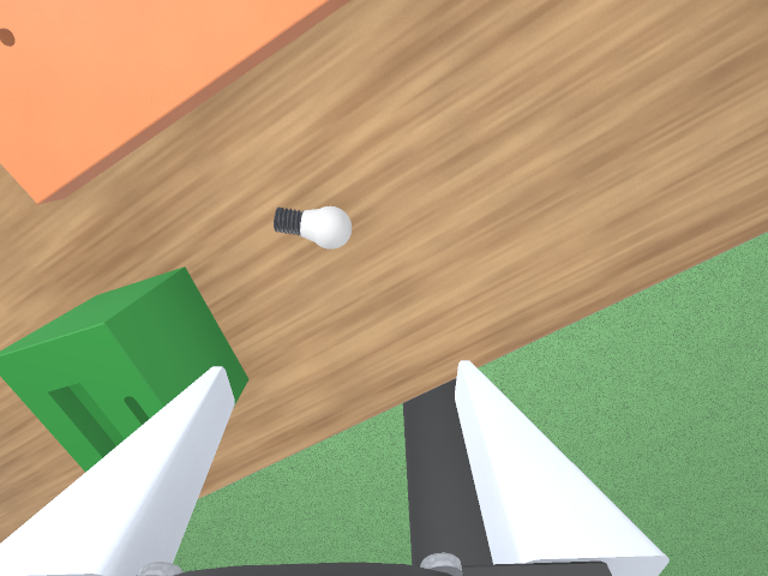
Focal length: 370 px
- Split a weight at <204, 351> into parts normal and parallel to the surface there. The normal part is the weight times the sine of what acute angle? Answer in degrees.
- 0°.
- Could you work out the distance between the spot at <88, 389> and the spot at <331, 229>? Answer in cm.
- 11.6 cm.
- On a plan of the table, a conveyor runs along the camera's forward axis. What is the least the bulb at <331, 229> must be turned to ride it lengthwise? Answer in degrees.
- 82°.
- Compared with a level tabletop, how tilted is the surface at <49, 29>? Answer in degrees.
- 0°.
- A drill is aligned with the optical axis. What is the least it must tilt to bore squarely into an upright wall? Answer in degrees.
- 67°.
